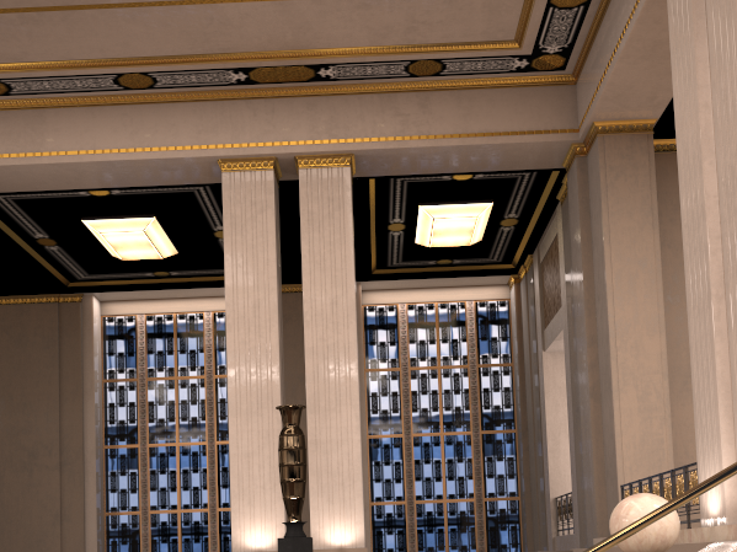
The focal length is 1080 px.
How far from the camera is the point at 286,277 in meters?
20.9

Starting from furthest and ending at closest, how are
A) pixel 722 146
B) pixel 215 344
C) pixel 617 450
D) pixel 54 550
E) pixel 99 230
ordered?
pixel 215 344
pixel 54 550
pixel 99 230
pixel 617 450
pixel 722 146

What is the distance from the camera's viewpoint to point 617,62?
41.7 feet

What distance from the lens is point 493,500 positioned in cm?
2101

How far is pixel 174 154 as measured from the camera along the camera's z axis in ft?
48.8

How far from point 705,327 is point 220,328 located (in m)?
14.1

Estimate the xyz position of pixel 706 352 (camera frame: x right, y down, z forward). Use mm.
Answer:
(2803, 633, 9038)

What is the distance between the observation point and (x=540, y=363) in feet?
63.5

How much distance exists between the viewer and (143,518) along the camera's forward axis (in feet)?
68.8

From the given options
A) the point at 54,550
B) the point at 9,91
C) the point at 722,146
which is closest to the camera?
the point at 722,146

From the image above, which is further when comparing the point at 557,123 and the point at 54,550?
the point at 54,550

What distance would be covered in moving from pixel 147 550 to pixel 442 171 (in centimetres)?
1005

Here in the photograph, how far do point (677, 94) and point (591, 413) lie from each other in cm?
530

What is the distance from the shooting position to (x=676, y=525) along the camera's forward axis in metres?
7.66

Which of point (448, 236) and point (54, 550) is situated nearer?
point (448, 236)

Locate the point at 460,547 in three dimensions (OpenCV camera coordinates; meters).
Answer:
(1.82, 5.30, 20.79)

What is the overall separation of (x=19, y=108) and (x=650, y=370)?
898cm

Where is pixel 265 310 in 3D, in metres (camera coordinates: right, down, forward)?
(-1.37, 0.46, 14.50)

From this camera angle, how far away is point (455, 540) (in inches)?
820

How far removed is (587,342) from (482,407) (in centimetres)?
740

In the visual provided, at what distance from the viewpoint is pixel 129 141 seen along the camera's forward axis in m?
14.9

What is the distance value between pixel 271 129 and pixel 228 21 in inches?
72.5

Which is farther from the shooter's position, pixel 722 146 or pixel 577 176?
pixel 577 176
